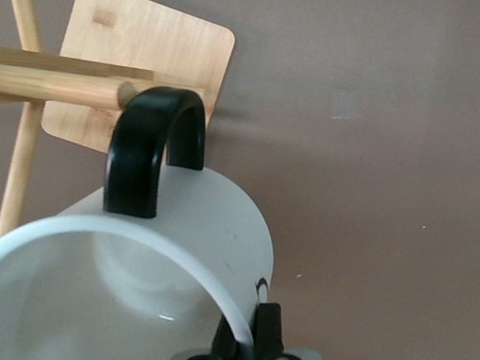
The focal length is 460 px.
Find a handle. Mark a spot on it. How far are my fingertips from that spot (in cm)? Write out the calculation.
Where the fingertips would meet: at (253, 330), depth ≈ 16.4 cm
Handle: at (164, 115), depth ≈ 14.1 cm
Forward = object depth − fingertip depth = 14.1 − 16.4 = -2.3 cm
Right of the fingertips ≈ -2.6 cm
Down from the fingertips ≈ -7.5 cm
Total distance = √(forward² + right² + down²) = √((-2.3)² + (-2.6)² + (-7.5)²) = 8.3 cm
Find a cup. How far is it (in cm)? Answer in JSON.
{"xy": [127, 278], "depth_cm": 21.2}
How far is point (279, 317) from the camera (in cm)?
14.8
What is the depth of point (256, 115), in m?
0.479
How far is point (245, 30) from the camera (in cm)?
46.6
